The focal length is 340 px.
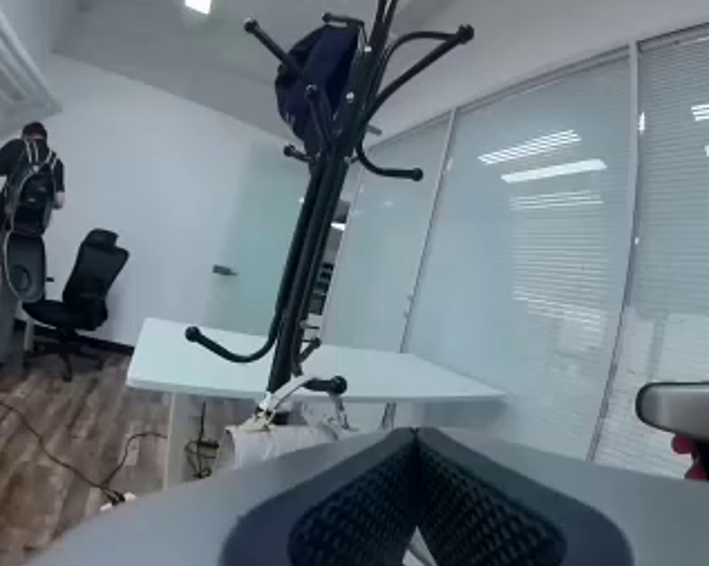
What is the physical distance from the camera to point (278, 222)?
340.9cm

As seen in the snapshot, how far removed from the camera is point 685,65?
2.305 ft

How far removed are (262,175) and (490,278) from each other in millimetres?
2629

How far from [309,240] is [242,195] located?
301.1 centimetres

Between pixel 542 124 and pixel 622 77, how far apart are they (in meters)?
0.408

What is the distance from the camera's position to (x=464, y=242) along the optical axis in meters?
1.594

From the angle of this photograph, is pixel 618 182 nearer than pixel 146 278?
Yes

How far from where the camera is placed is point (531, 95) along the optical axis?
1345mm

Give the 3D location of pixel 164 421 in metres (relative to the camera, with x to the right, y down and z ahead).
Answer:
(-1.270, 0.909, 2.083)

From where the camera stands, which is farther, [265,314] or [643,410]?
[265,314]

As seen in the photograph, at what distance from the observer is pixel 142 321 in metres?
2.837

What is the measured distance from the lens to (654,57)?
2.647ft

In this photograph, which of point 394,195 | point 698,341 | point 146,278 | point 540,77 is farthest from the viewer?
point 146,278

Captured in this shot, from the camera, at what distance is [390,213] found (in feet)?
7.449

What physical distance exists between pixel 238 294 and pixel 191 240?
663 millimetres

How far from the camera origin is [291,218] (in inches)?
136.67

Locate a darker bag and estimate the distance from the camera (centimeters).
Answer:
[314, 74], 51.5 centimeters

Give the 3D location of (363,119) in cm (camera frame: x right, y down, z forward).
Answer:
(0.8, -24.1, 46.9)

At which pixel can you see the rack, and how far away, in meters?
(318, 231), 0.479 meters
